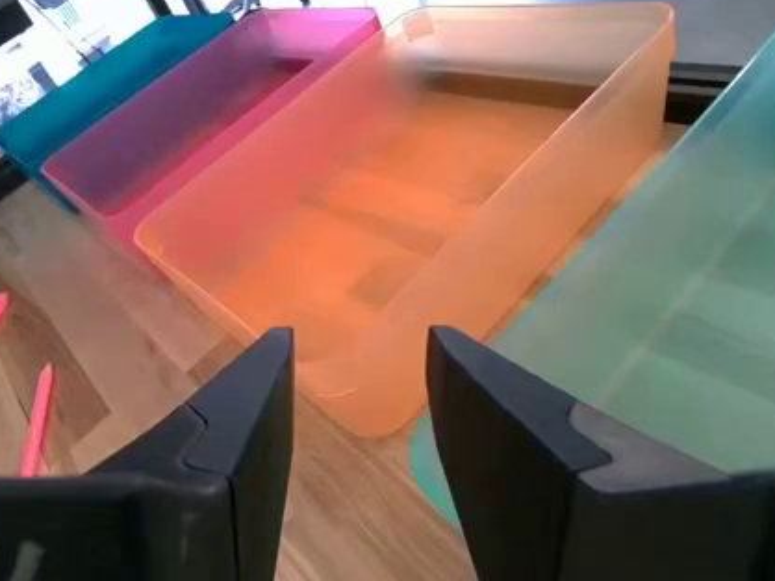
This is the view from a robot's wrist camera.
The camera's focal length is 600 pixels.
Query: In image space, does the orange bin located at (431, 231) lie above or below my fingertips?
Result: above
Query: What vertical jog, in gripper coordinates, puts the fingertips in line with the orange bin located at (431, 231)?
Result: down: 5.6 cm
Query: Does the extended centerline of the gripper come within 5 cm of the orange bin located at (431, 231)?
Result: nope
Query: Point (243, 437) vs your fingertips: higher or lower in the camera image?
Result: lower
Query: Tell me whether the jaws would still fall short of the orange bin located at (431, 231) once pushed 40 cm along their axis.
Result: nope
